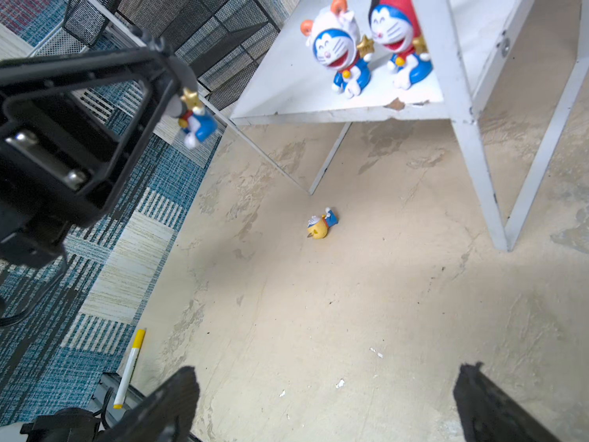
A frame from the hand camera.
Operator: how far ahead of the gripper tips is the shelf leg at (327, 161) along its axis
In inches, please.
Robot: 15.1
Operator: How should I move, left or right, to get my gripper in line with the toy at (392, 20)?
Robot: right
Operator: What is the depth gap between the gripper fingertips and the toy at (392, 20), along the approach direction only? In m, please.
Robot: 0.088
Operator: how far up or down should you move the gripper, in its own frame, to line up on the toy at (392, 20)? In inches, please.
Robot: up by 4.5
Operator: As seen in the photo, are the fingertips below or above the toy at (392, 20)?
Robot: below
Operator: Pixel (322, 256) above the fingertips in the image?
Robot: yes
